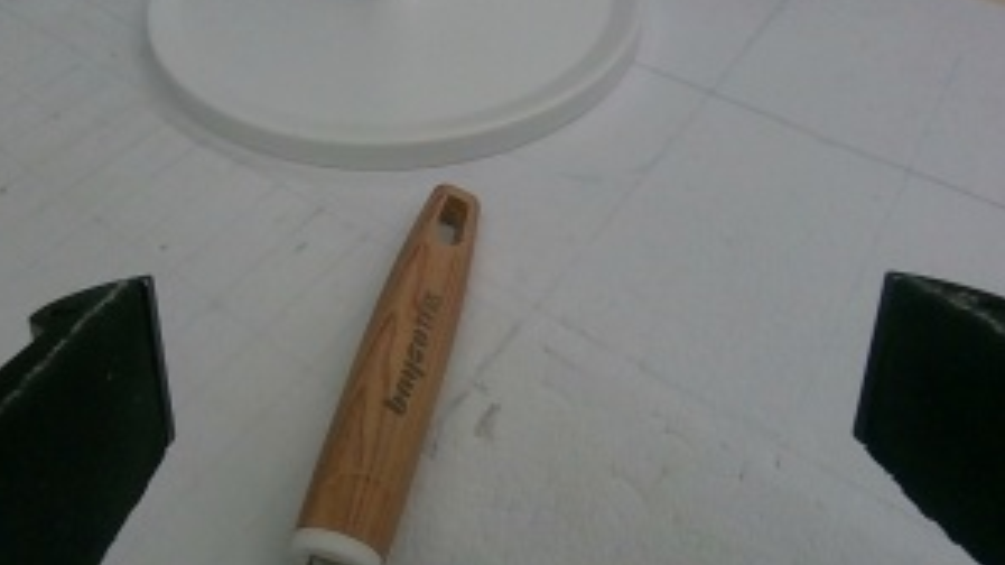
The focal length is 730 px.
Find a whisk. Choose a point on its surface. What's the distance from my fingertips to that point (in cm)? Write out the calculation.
Where the fingertips would meet: pixel (489, 327), depth ≈ 11.2 cm
Whisk: pixel (394, 364), depth ≈ 18.0 cm
Forward = object depth - fingertip depth = 18.0 - 11.2 = 6.8 cm
Right of the fingertips ≈ -1.8 cm
Down from the fingertips ≈ 1.4 cm
Straight-line distance = √(forward² + right² + down²) = √(6.8² + (-1.8)² + 1.4²) = 7.2 cm
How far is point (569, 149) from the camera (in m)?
0.258
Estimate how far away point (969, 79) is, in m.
0.277
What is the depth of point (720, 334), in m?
0.208
